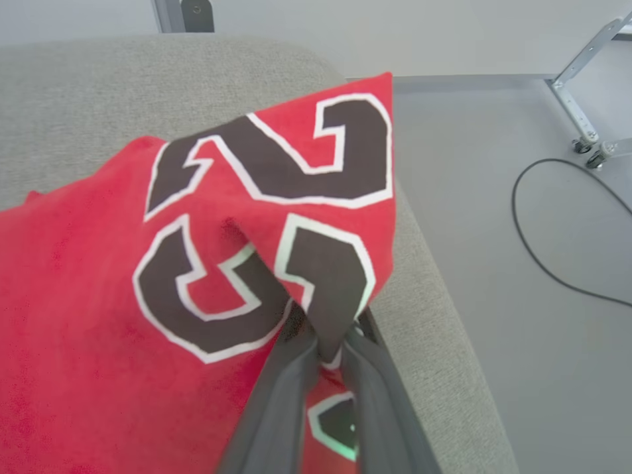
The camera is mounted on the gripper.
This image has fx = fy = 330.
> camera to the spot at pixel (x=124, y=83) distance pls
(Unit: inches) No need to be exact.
10
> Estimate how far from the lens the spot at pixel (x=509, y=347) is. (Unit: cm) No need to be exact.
47
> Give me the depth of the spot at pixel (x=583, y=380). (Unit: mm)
444
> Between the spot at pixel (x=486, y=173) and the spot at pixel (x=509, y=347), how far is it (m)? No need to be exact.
0.32
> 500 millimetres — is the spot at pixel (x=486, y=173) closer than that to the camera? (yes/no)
no
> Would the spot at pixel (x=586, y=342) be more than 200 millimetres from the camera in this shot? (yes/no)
yes
